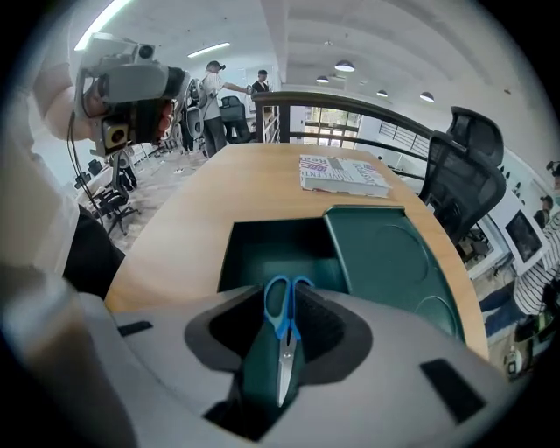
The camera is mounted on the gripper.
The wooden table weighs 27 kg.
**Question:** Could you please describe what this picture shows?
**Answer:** A gripper holds a pair of scissors over an open box on a wooden table, with office chairs and people in a bright room behind.

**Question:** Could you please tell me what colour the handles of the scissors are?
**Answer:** Blue

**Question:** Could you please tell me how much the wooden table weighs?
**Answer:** The wooden table weighs 27 kg.

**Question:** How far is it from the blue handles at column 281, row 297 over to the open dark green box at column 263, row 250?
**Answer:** About 72 millimetres

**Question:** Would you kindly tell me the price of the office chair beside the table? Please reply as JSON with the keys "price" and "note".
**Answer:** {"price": null, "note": "The price of the chair can't be told from the photo."}

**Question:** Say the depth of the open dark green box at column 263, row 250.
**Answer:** About 195 millimetres

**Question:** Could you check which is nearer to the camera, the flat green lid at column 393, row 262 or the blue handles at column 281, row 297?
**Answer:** The flat green lid

